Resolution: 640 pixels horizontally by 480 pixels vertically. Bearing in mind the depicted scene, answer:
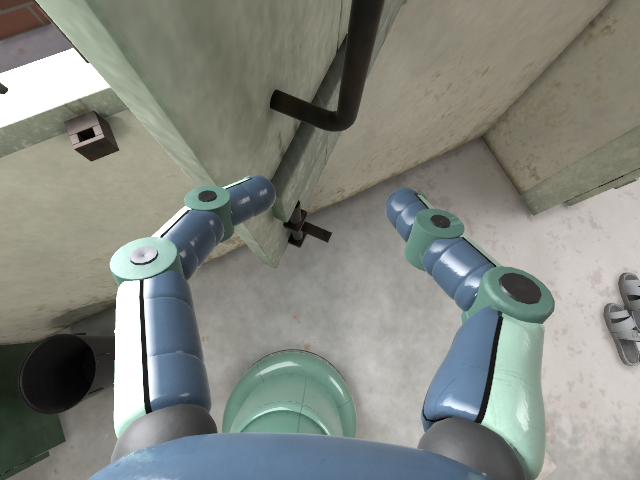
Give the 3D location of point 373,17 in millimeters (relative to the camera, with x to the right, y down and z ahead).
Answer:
(17, -69, 99)

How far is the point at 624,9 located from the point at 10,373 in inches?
87.48

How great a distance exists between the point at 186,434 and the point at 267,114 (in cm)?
15.7

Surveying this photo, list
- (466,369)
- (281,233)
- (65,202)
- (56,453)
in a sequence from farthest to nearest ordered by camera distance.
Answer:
(56,453), (65,202), (281,233), (466,369)

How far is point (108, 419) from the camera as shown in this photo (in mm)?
1235

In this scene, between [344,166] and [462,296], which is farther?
[344,166]

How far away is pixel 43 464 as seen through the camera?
1.193 meters

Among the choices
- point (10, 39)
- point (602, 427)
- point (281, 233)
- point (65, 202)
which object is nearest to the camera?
point (281, 233)

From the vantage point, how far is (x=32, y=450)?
1.078 m

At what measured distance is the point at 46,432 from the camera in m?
1.154

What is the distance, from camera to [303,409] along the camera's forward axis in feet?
2.684

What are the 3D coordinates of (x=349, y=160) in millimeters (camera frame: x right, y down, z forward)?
(99, -267, 1078)

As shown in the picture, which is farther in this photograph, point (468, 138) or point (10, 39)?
point (10, 39)

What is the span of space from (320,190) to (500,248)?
0.871 metres

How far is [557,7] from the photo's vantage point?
31.45 inches

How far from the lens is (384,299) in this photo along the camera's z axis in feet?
4.512

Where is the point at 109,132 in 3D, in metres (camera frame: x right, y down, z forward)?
(-0.314, -0.160, 0.479)

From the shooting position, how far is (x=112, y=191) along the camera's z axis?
2.135 ft

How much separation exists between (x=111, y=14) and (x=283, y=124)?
13.7 centimetres

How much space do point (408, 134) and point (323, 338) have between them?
2.802 ft

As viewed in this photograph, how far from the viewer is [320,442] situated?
0.035 meters

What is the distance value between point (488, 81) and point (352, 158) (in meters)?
0.484

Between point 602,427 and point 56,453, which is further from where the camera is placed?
point 602,427
